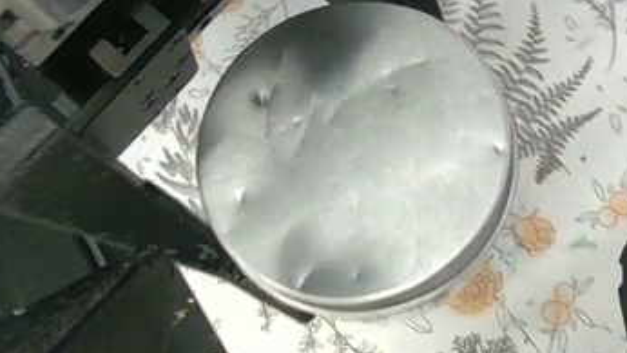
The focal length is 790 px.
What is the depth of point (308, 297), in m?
0.190
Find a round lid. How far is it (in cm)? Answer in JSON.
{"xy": [356, 134], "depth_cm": 20.1}
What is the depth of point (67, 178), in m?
0.167
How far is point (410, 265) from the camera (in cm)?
18.9
